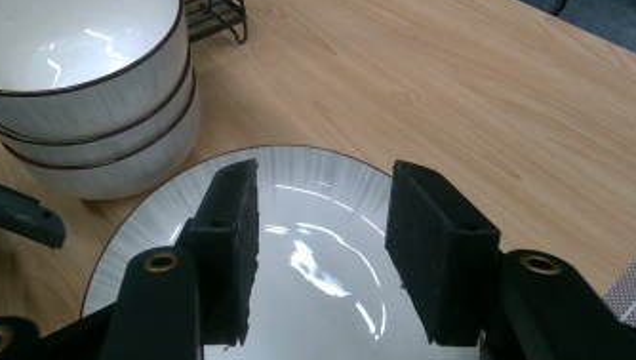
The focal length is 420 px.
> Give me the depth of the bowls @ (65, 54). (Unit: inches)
About 9in.
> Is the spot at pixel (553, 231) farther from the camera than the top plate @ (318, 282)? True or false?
True.
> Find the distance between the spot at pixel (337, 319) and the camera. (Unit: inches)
About 8in.
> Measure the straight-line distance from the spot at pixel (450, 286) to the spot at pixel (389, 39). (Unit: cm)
About 33cm.
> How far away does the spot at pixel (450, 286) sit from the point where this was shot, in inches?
About 3in.
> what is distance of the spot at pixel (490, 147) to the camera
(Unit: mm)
About 300mm.
